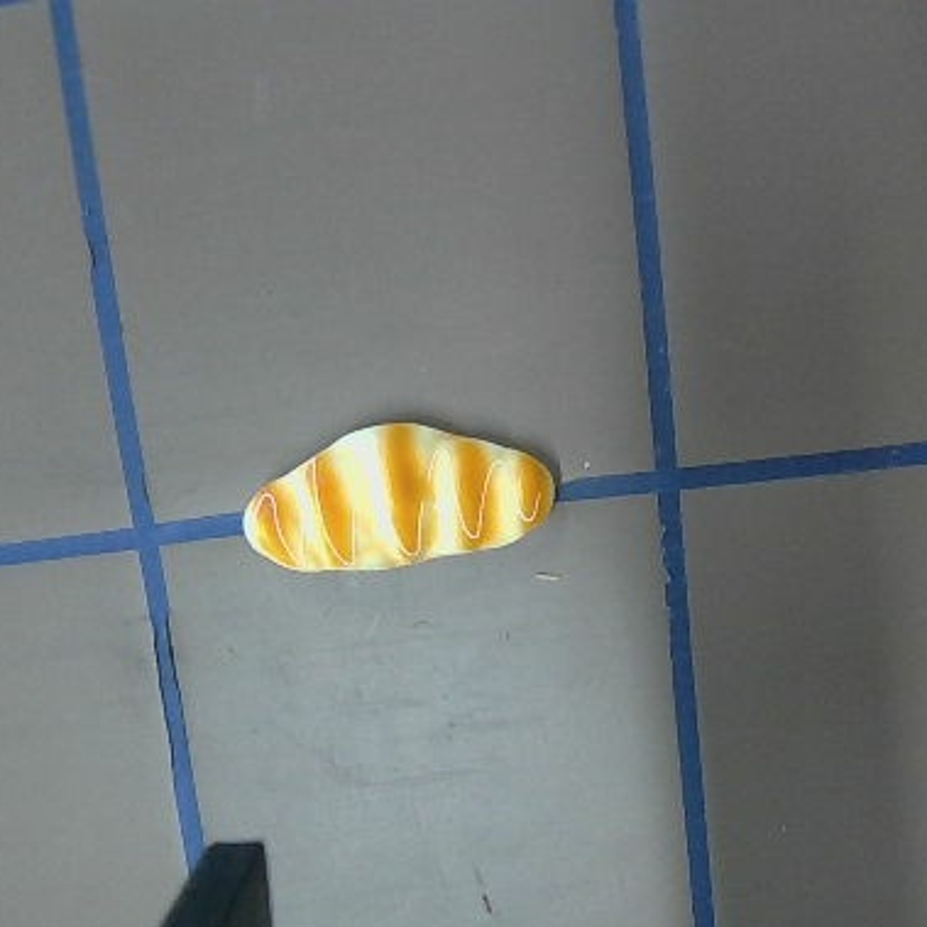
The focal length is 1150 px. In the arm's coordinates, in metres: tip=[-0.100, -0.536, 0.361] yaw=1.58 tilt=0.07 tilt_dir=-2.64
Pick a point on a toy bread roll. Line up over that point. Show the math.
Toy bread roll: at (399, 495)
Going straight down, the gripper lands at: (600, 548)
Error right in the picture ≈ -0.085 m
Error up in the picture ≈ 0.029 m
Picture right, in the arm's axes = (cos(yaw), sin(yaw)) = (cos(1.58), sin(1.58)) = (-0.009, 1.000)
Picture up, in the arm's axes = (-sin(yaw), cos(yaw)) = (-1.000, -0.009)
Move = error right * picture right + error up * picture up = -0.085 * (-0.009, 1.000) + 0.029 * (-1.000, -0.009) = (-0.028, -0.085) m
Goal = tip + move = (-0.100, -0.536) + (-0.028, -0.085) = (-0.128, -0.621) m
Length of the move = sqrt((-0.028)^2 + (-0.085)^2) = 0.089 m
Lined up to begin with (within 0.02 m)? 0.089 >= 0.02, so no
